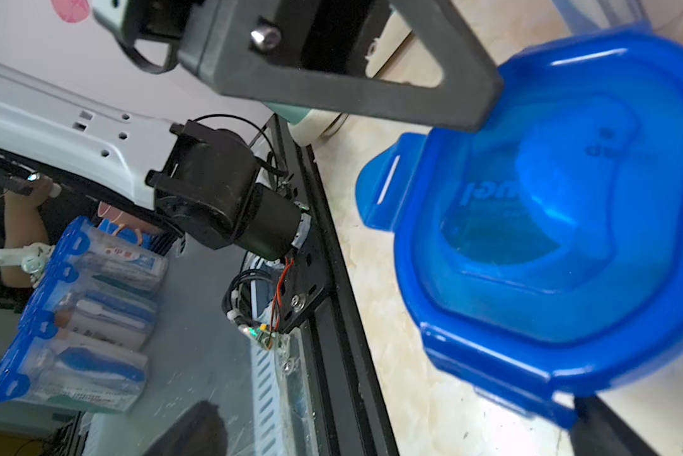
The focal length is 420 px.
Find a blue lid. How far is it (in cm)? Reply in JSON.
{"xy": [581, 228], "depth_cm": 9.3}
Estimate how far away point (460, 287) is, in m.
0.106
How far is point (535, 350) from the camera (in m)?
0.088
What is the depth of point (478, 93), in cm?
11.3
